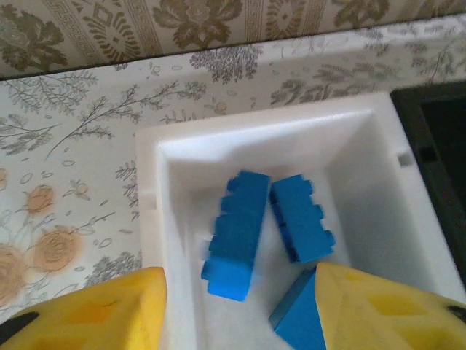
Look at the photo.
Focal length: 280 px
Imagine wiping the image blank with a sideways stroke beginning at the right border. Does the white tray at [346, 144] vanish ahead of the centre point?
(A) yes (B) no
Answer: A
To retreat from the blue brick at [308, 242], should a gripper at the image's centre head right or left in the picture?
(A) left (B) right
Answer: A
